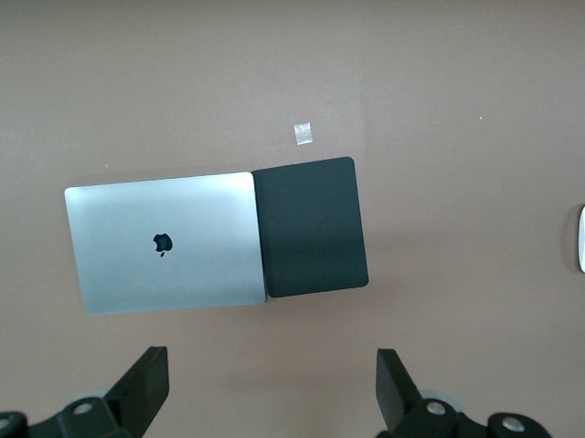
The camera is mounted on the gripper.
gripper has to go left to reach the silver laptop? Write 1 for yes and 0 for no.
1

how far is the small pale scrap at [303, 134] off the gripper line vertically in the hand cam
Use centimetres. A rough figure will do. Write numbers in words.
sixteen centimetres up

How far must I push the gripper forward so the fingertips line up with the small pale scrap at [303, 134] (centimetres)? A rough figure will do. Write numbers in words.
thirty-nine centimetres

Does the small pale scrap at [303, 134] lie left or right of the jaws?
right

